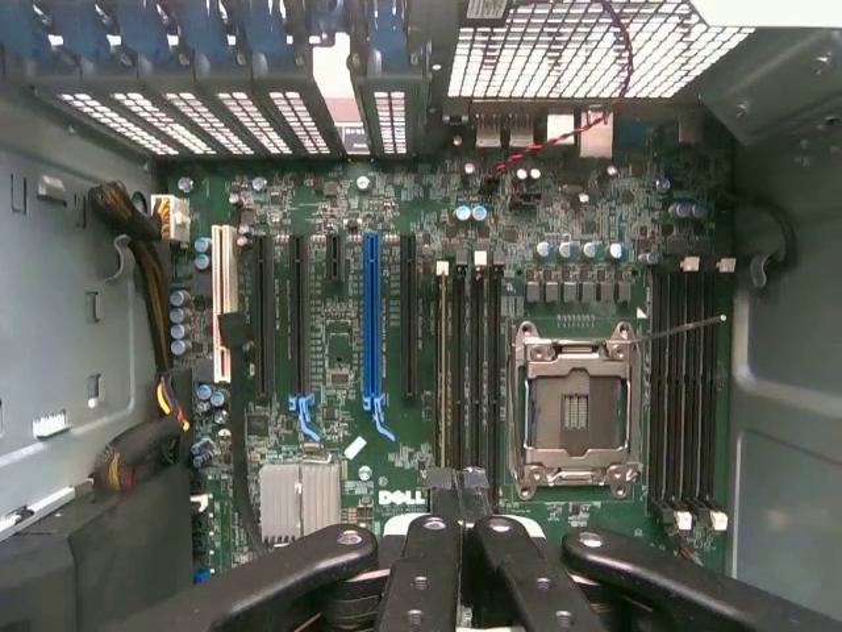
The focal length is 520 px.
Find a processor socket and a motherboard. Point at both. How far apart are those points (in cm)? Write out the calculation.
Processor socket: at (574, 389), depth ≈ 30.2 cm
Motherboard: at (457, 312), depth ≈ 30.1 cm
Difference across the image ≈ 8.2 cm
Depth difference = 30.2 - 30.1 = 0.1 cm
Straight-line distance = √(difference across the image² + depth difference²) = √(8.2² + 0.1²) = 8.2 cm
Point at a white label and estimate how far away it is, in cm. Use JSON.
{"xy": [411, 499], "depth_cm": 30.6}
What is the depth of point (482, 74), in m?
0.235
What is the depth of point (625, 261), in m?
0.303
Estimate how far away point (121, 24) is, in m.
0.172
